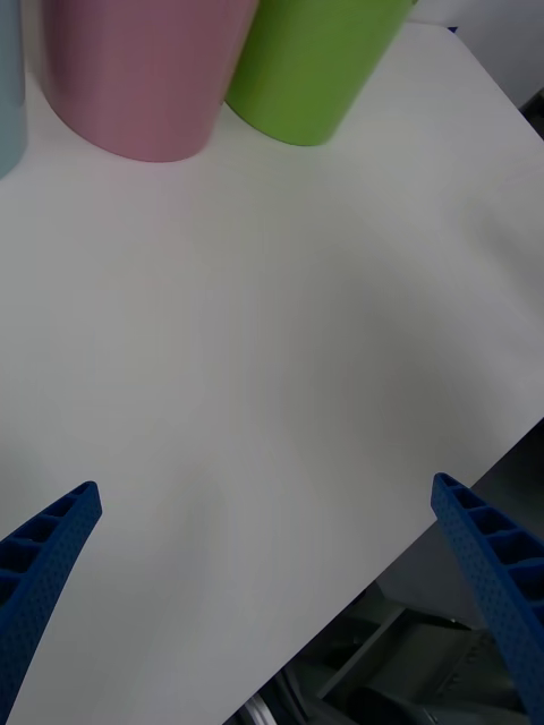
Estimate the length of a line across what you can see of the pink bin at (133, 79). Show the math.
Physical span ≈ 14.4 cm
Opposite edges: (44, 80), (229, 80)
Apparent span = 229 − 44 = 185 px
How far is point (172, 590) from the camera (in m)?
0.239
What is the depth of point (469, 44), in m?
0.834
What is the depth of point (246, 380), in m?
0.313
